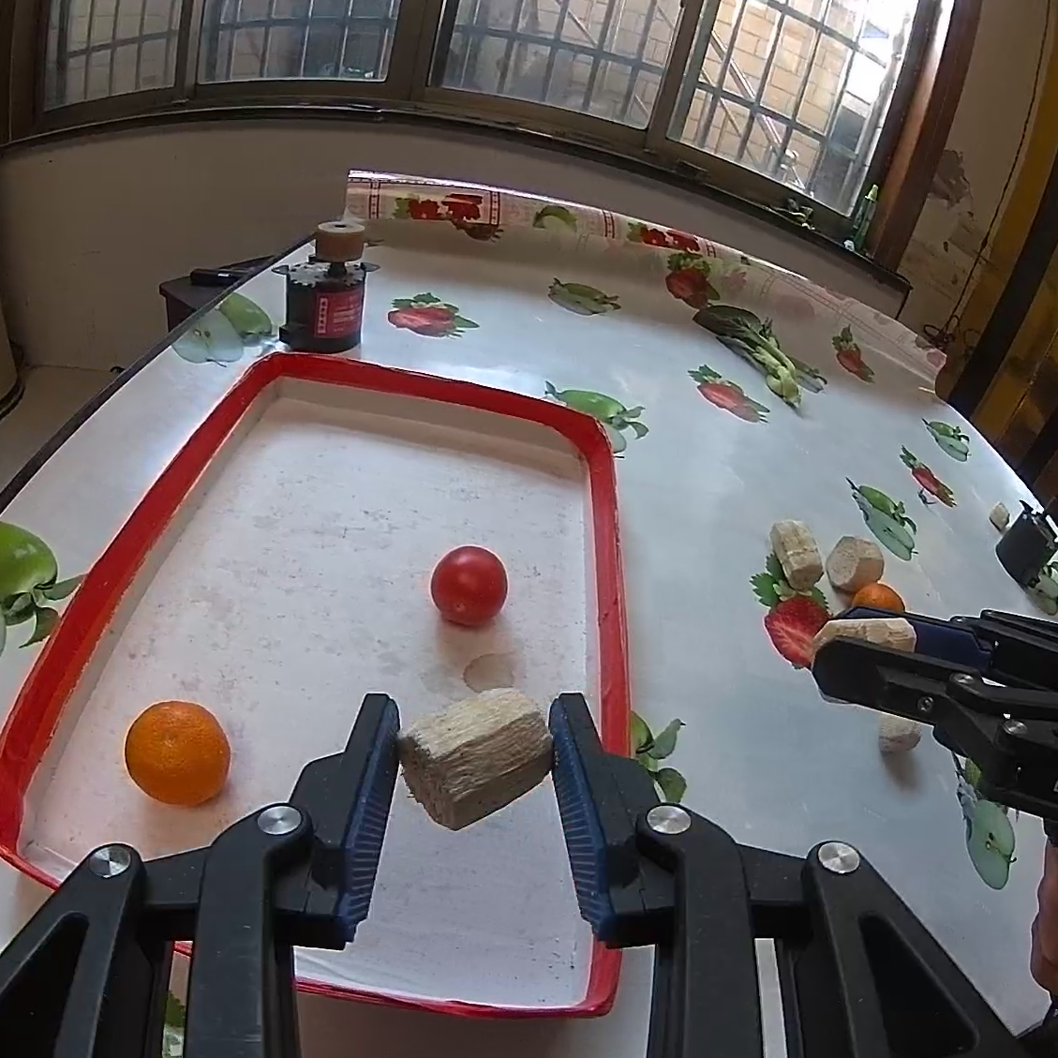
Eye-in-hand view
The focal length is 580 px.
Is a small rightward camera yaw a good way to centre the cork stopper? No.
Looking at this photo directly, which side of the picture is the cork stopper on, left or right? Left.
Seen from the reverse side of a transparent slide of this photo, which side of the small orange at (174, 743) is the beige chunk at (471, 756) on: right or left? Left.
Listing them left to right as the camera sees them, which should I name first, the beige chunk or the small orange at (174, 743)? The small orange.
Would a line sliding down from the top of the photo reach the beige chunk before the red tomato at (466, 587)? No.
If you cropped rows off the top of the photo one at a time, which of the small orange at (174, 743) or the cork stopper would disappear first? The cork stopper.
